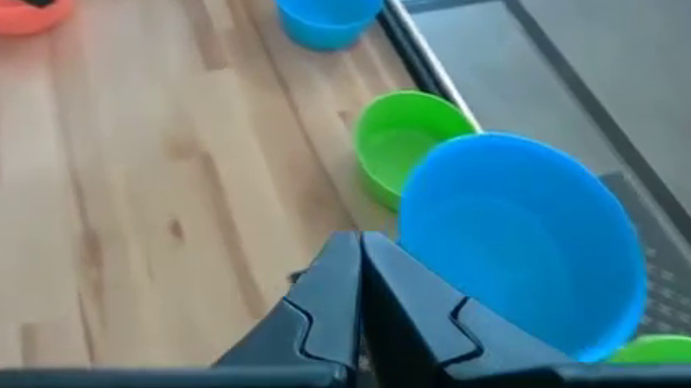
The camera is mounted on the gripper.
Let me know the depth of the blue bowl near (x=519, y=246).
About 30.6 cm
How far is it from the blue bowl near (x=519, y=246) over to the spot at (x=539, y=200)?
About 2.8 cm
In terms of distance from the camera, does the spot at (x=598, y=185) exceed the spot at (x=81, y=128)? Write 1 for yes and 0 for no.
0
